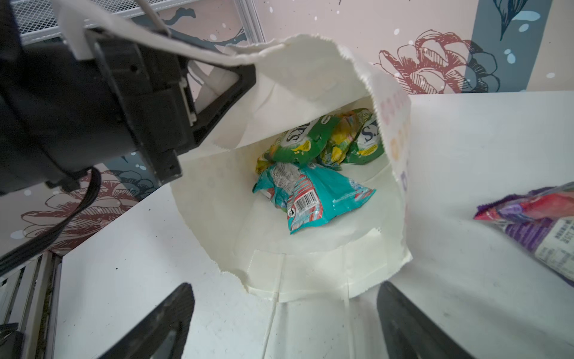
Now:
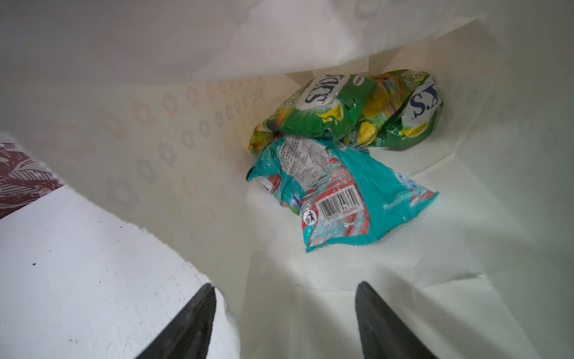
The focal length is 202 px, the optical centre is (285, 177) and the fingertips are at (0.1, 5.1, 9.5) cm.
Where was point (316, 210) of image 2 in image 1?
[294, 207]
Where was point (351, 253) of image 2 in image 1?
[317, 232]
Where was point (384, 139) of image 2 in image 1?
[350, 157]
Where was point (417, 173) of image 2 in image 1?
[370, 179]
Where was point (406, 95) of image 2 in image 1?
[359, 128]
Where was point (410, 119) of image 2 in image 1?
[363, 143]
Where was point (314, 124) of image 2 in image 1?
[290, 155]
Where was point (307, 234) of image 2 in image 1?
[290, 222]
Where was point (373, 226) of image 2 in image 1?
[325, 213]
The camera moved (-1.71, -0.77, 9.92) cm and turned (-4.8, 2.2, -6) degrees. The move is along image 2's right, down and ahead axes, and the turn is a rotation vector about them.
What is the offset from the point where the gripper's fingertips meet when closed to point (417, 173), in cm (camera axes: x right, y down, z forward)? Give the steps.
Same point in image 1: (370, 179)
Lens distortion: small
Without the rotation = (370, 179) rotated by (4.8, -2.2, 6) degrees = (361, 171)
Shift in x = 361 − 417 = -56 px
Pixels from centre = 361 − 285 = 76 px
Depth = (focal length × move right − pixels from centre × move ahead) ÷ shift = (202 × (-1.71) − 76 × 9.92) ÷ (-56) = (-345.42 − 753.92) ÷ (-56) = -1099.34 ÷ (-56) = 19.6 cm
Right of the camera = (x − centre x) × depth ÷ focal length = (417 − 285) × 19.6 ÷ 202 = 12.8 cm
Down from the camera = (y − centre y) × depth ÷ focal length = (173 − 177) × 19.6 ÷ 202 = -0.4 cm
Offset = (right, down, depth) − fingertips = (12.8, -0.4, 19.6) − (0.1, 5.1, 9.5) = (12.7, -5.5, 10.1) cm
Would the fingertips close on that exact spot? no
